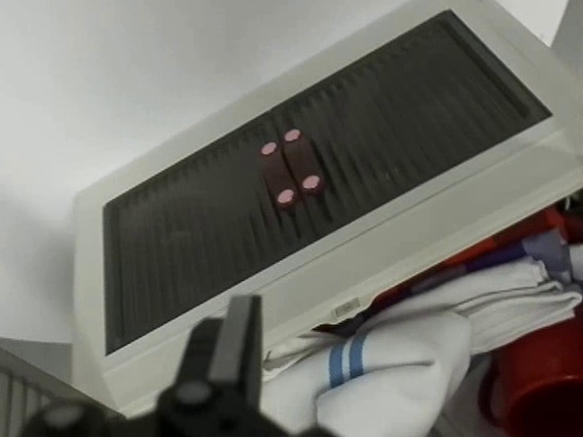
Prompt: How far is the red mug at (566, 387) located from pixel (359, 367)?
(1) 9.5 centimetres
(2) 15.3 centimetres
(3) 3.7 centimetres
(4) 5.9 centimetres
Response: 2

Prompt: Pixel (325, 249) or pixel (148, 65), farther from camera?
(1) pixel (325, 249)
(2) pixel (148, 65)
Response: 2

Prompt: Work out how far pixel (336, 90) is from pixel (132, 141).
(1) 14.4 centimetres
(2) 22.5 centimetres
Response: 2

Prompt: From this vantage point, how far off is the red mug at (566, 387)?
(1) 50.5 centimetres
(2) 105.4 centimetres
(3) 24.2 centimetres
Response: 1

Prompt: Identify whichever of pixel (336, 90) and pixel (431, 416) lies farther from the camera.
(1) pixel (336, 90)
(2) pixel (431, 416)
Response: 1

